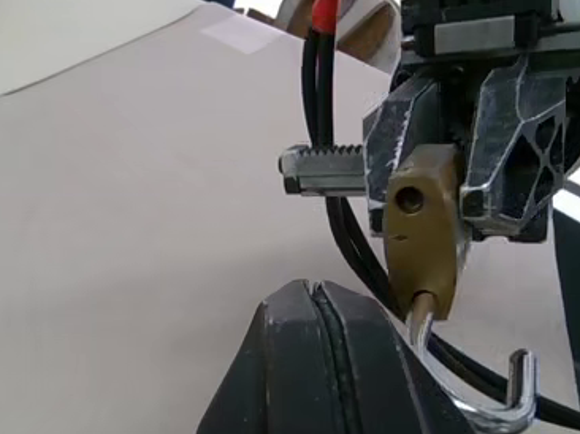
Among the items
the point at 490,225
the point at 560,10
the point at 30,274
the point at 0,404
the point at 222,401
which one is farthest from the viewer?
the point at 30,274

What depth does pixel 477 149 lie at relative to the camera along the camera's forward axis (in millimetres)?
130

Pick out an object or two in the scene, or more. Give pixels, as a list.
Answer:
- shackle [487,393]

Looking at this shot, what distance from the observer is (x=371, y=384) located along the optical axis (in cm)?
6.7

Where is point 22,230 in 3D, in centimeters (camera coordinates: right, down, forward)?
(-12.4, 0.6, 28.3)

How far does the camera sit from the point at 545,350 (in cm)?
32.3

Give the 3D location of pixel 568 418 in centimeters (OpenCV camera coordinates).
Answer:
(10.7, 7.8, 23.7)

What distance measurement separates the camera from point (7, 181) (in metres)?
0.311

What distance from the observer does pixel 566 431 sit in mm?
274

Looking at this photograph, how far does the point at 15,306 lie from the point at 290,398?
0.211 meters

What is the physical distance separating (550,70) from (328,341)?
4.11 inches

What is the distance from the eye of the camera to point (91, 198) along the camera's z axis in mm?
320

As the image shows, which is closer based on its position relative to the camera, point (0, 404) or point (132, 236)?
point (0, 404)

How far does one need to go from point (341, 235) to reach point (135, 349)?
9.9 cm

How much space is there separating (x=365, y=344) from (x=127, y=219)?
259mm

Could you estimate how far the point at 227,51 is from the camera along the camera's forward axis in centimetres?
56.7

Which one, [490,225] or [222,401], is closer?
[222,401]

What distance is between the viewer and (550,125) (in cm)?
14.6
